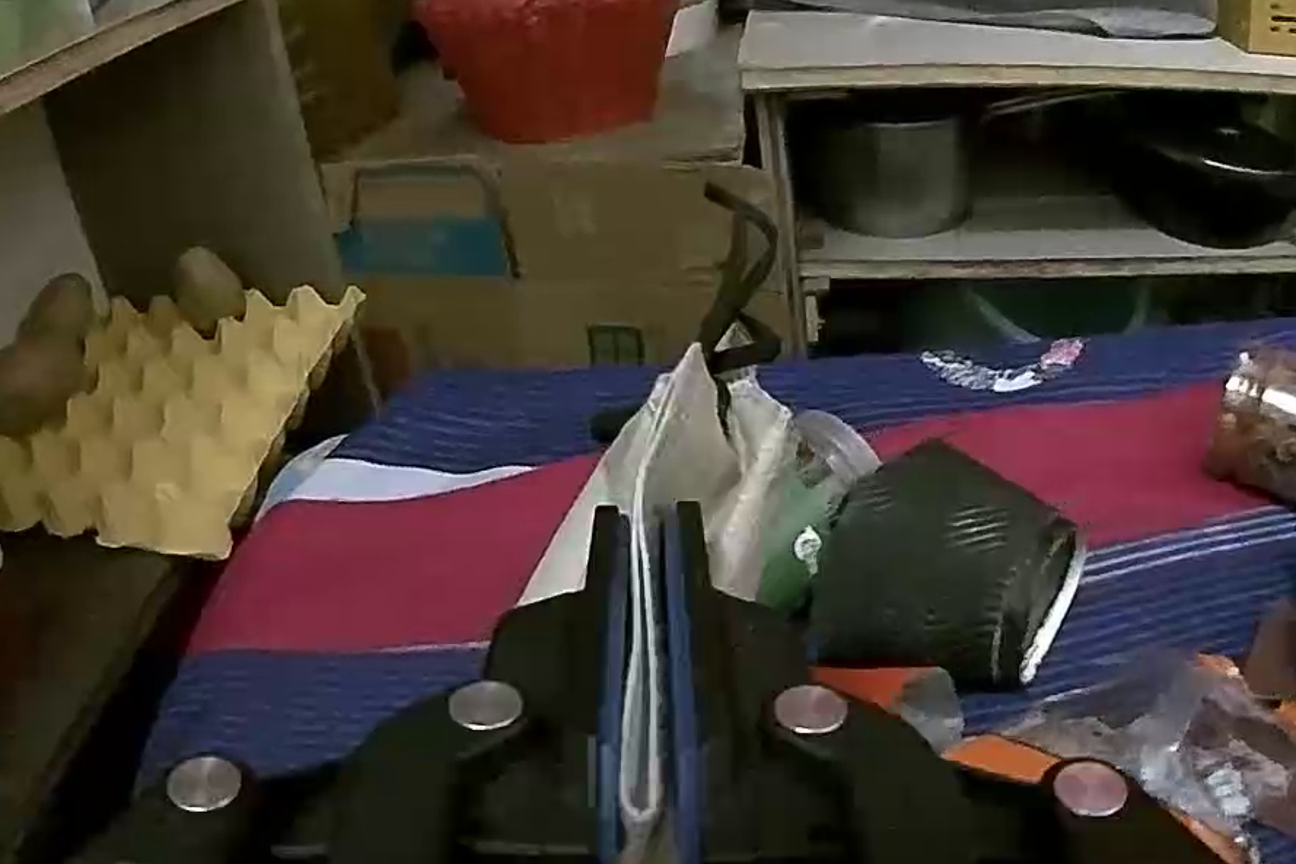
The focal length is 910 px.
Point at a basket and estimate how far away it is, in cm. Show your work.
Pixel: (551, 53)
Edge pixels: (447, 72), (671, 25)
Size in the image = sqrt((671 - 447)**2 + (72 - 25)**2) = 229 px
Real size ~ 18.6 cm
Depth = focal length * real size / size in the image = 910 * 18.6 / 229 = 73.9 cm
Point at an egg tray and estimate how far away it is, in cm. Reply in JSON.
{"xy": [162, 453], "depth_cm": 53.0}
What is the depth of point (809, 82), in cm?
70.9
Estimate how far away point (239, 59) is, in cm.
61.2
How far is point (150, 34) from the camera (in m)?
0.486
